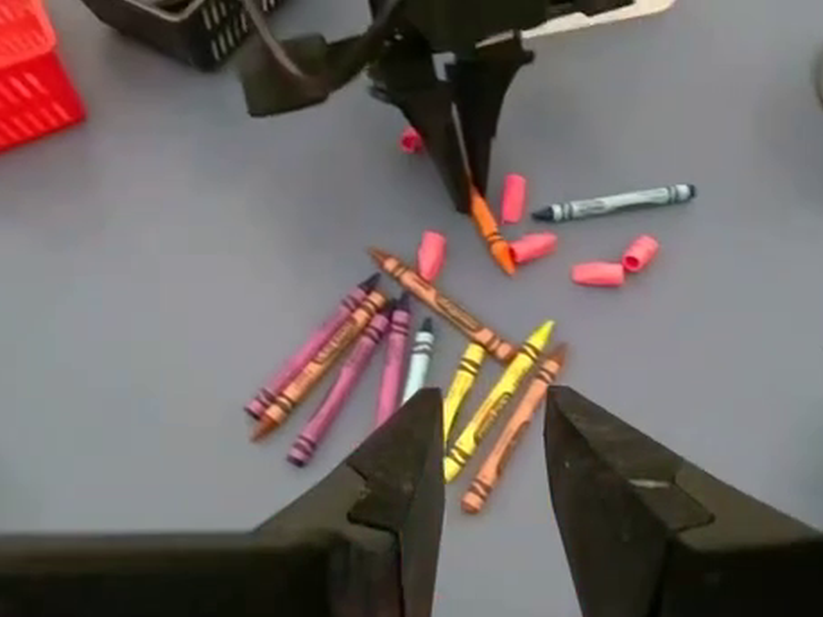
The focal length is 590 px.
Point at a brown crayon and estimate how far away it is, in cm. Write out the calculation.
Location: (479, 334)
Opposite edges: (369, 248), (511, 358)
Size in pixels = sqrt((511 - 369)**2 + (358 - 248)**2) = 180 px
Real size ~ 9.2 cm
Depth = focal length * real size / size in pixels = 590 * 9.2 / 180 = 30.2 cm
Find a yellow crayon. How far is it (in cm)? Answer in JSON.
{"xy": [524, 361], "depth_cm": 27.7}
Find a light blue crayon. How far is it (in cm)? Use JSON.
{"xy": [424, 338], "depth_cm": 28.0}
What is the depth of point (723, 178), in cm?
33.0
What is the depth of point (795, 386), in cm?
28.1
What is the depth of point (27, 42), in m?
0.362
